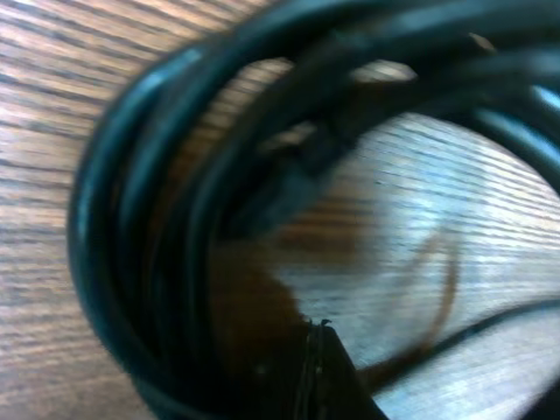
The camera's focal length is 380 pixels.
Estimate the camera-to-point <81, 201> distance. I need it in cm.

6.8

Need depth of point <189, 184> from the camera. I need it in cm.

7.7

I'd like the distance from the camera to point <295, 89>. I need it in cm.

8.0

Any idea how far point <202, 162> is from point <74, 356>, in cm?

4.3

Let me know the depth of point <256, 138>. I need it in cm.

7.9

